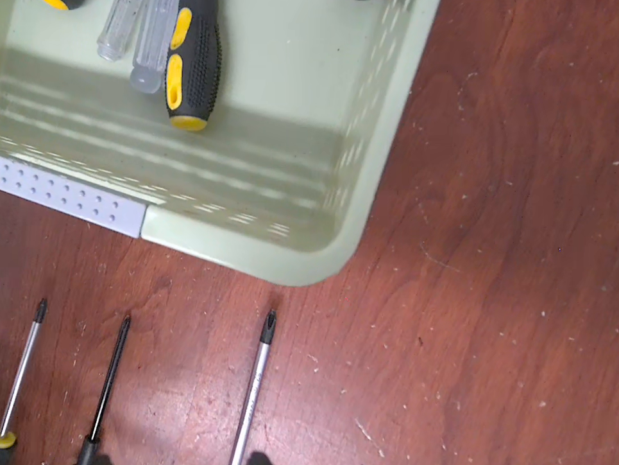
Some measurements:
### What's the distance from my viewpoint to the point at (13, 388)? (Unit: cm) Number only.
21.2

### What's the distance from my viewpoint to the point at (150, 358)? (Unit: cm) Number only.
21.5

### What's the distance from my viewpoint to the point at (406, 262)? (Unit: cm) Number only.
21.6

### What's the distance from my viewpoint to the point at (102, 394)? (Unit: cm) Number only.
21.0

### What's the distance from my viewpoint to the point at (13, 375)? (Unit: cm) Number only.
21.4

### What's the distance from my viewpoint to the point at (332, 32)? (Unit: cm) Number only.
21.3

